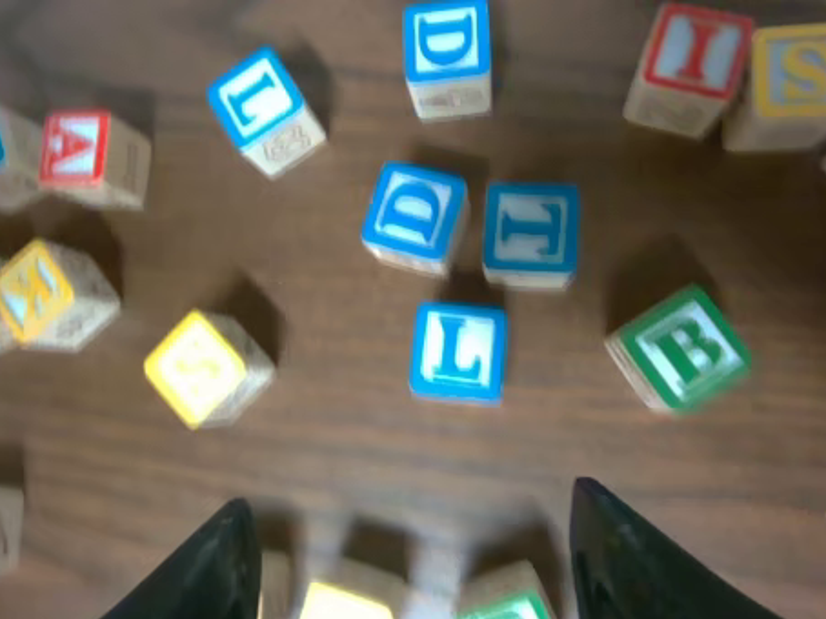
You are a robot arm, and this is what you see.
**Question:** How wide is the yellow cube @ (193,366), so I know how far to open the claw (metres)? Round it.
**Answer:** about 0.03 m

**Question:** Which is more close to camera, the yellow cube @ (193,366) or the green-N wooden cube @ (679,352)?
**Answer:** the green-N wooden cube

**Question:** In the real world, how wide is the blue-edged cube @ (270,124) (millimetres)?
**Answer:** about 30 mm

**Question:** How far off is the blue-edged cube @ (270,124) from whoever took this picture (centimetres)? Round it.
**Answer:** about 22 cm

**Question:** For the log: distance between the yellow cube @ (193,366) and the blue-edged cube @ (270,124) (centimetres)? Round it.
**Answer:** about 9 cm

